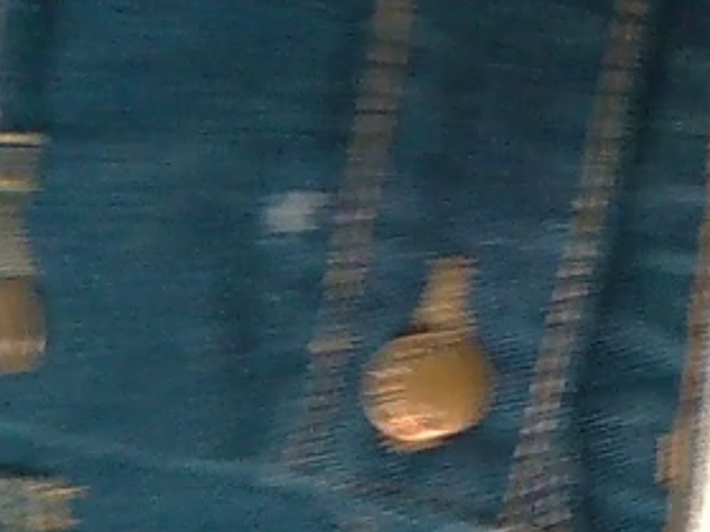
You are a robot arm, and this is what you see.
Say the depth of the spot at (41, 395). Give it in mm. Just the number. 196
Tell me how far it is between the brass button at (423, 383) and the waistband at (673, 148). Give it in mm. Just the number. 56
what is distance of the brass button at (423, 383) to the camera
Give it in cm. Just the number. 16.9
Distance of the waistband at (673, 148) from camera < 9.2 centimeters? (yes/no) No
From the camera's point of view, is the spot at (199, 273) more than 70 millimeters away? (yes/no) Yes
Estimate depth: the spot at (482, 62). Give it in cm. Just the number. 15.6
